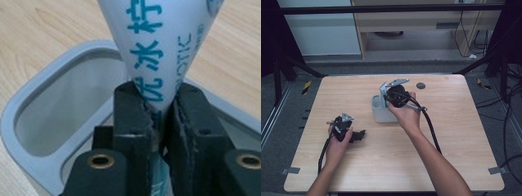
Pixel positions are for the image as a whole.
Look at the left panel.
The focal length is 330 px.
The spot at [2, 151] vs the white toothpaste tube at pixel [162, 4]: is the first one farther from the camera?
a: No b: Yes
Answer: b
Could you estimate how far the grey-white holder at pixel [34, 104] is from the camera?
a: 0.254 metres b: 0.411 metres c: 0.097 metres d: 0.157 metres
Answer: d
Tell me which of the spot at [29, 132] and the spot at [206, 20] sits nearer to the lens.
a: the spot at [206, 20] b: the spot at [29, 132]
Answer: a
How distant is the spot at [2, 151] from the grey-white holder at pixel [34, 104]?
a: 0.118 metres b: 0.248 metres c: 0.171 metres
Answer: a
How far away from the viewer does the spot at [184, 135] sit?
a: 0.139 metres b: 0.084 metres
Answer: b
